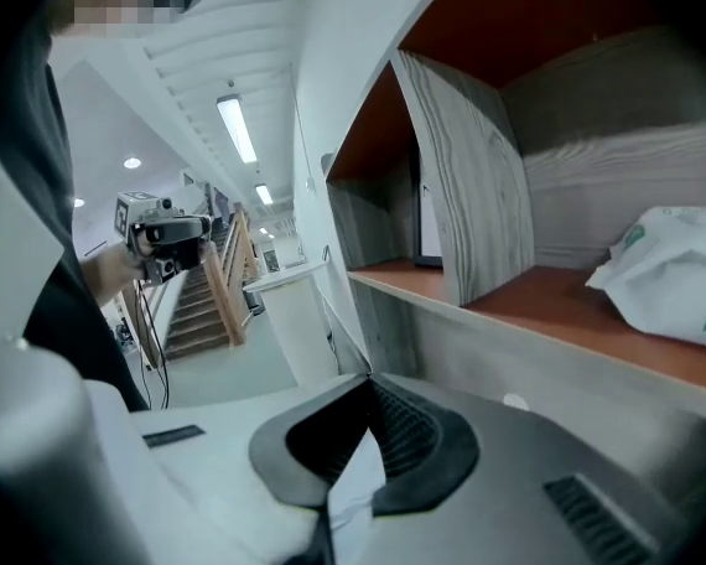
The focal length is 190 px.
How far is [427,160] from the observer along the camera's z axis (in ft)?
0.34

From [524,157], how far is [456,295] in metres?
0.17

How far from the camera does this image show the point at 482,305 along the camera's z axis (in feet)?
0.37

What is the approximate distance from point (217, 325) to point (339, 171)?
275.8 cm

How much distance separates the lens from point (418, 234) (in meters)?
0.28

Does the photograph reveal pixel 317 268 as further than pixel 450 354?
Yes

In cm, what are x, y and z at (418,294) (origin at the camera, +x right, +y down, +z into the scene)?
(6.2, 1.1, 17.1)

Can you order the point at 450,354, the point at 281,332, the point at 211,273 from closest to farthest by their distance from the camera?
the point at 450,354, the point at 281,332, the point at 211,273

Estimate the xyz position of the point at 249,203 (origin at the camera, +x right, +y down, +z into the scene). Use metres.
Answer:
(-2.214, -1.651, 3.559)

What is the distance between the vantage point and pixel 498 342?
217mm

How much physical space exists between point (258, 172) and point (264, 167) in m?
0.20

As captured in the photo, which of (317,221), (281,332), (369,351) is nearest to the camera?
(369,351)

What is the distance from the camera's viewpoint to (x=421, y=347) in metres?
0.44

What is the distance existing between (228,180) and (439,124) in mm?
3662

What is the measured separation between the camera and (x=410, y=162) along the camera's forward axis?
0.881 feet

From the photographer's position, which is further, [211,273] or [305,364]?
[211,273]

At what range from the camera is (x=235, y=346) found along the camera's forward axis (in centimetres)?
206.8

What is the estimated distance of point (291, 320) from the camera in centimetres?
98.9

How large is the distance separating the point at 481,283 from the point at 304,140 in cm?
163.3

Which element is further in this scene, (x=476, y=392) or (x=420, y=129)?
(x=476, y=392)

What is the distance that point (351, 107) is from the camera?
42.8 cm

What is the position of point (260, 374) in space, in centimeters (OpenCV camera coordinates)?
(-82.4, 81.2, 148.7)

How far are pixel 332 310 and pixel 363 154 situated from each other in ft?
6.69
